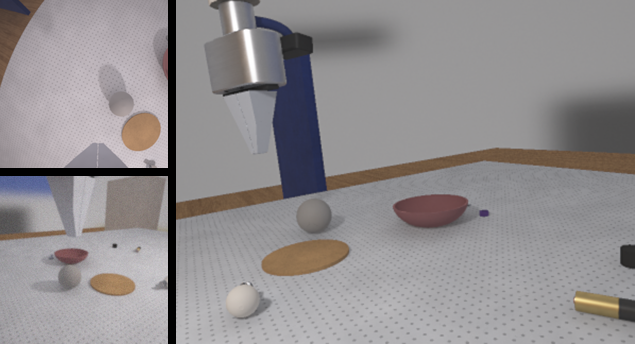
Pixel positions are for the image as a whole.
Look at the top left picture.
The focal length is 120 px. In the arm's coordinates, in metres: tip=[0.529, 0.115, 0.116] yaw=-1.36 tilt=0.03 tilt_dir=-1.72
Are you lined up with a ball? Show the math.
Ball: at (121, 103)
Spot straight below the gripper: (97, 119)
Offset right in the image ~ 0.040 m
Offset up in the image ~ 0.044 m
Image right, in the arm's axes = (cos(yaw), sin(yaw)) = (cos(-1.36), sin(-1.36)) = (0.209, -0.978)
Image up, in the arm's axes = (-sin(yaw), cos(yaw)) = (0.978, 0.209)
Move = offset right * image right + offset up * image up = 0.040 * (0.209, -0.978) + 0.044 * (0.978, 0.209) = (0.051, -0.030) m
Target = tip + move = (0.529, 0.115) + (0.051, -0.030) = (0.580, 0.085) m
Distance to move = sqrt(0.051**2 + (-0.030)**2) = 0.059 m
Lined up (within 0.02 m)? 0.059 >= 0.02, so no
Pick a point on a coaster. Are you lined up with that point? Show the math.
Coaster: at (141, 131)
Spot straight below the gripper: (97, 119)
Offset right in the image ~ 0.100 m
Offset up in the image ~ -0.029 m
Image right, in the arm's axes = (cos(yaw), sin(yaw)) = (cos(-1.36), sin(-1.36)) = (0.209, -0.978)
Image up, in the arm's axes = (-sin(yaw), cos(yaw)) = (0.978, 0.209)
Move = offset right * image right + offset up * image up = 0.100 * (0.209, -0.978) + (-0.029) * (0.978, 0.209) = (-0.007, -0.104) m
Target = tip + move = (0.529, 0.115) + (-0.007, -0.104) = (0.522, 0.011) m
Distance to move = sqrt((-0.007)**2 + (-0.104)**2) = 0.104 m
Lined up (within 0.02 m)? 0.104 >= 0.02, so no
